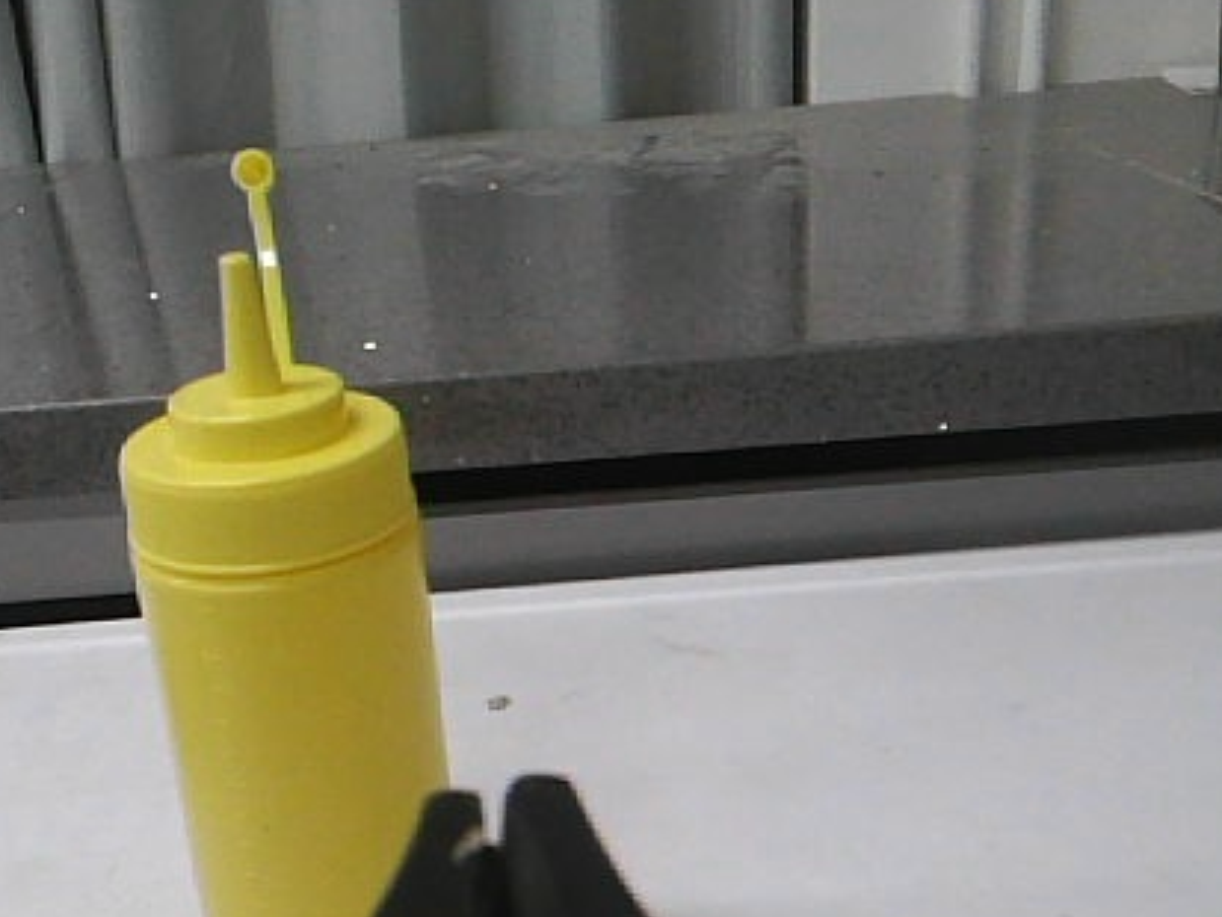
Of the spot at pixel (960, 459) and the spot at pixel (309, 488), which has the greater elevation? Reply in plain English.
It's the spot at pixel (309, 488).
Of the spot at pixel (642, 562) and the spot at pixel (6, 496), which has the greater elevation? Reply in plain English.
The spot at pixel (6, 496) is higher.
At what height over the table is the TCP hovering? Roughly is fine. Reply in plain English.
The drop is 0.19 meters.
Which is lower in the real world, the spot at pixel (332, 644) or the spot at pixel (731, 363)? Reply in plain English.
It's the spot at pixel (731, 363).
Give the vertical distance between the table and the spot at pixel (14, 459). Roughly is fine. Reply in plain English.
Its height is 0.07 meters.
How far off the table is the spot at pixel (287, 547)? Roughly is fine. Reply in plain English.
It's 0.15 meters up.
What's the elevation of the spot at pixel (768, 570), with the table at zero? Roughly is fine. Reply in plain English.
It's 0.00 meters up.
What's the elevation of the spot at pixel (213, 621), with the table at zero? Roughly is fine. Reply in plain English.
It's 0.13 meters up.
